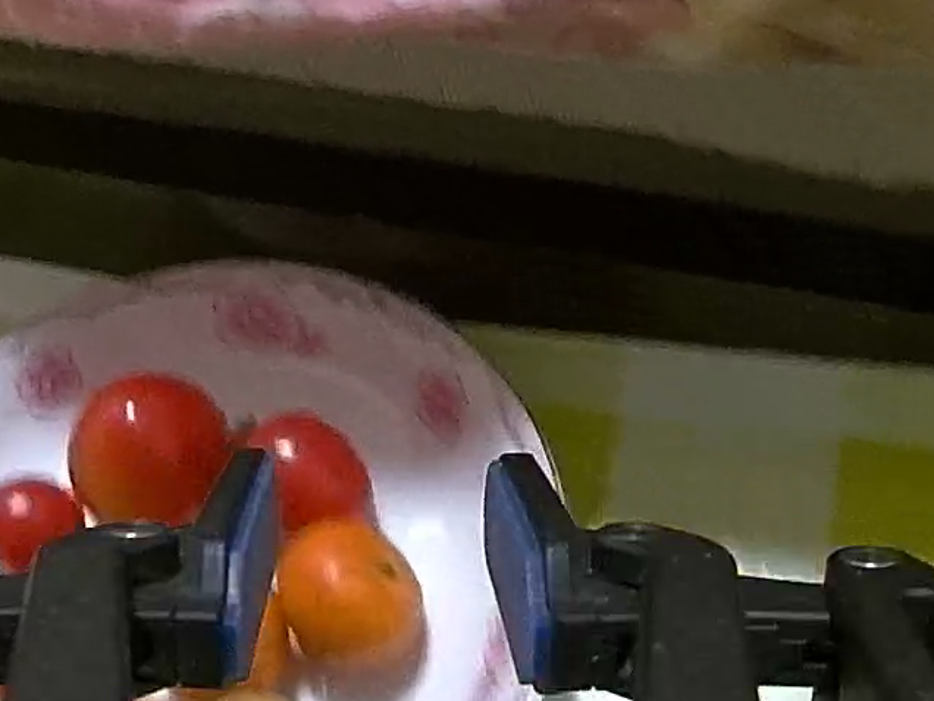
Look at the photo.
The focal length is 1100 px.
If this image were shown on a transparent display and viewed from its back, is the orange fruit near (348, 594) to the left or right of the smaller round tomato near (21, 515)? left
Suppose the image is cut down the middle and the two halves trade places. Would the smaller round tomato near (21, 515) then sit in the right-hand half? yes
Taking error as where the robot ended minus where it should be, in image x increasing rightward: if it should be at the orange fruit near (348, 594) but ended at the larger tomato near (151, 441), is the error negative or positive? negative
